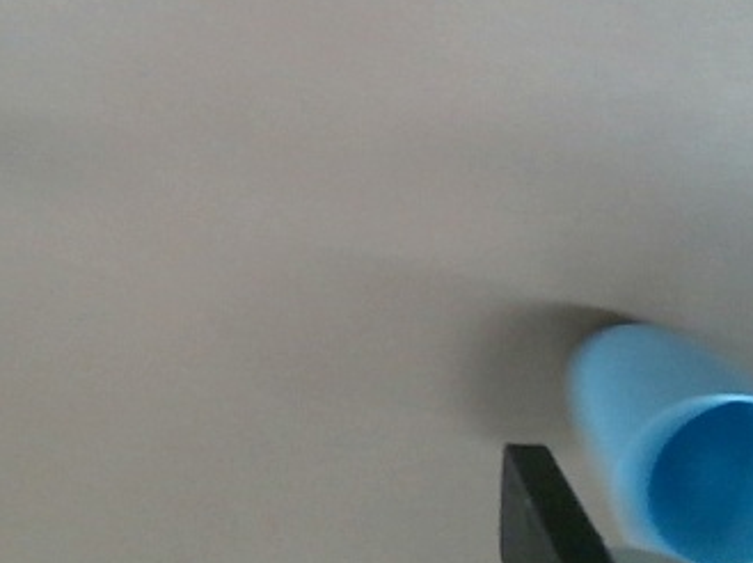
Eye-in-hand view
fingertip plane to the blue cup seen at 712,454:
22 cm
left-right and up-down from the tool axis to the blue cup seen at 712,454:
right by 19 cm; down by 9 cm
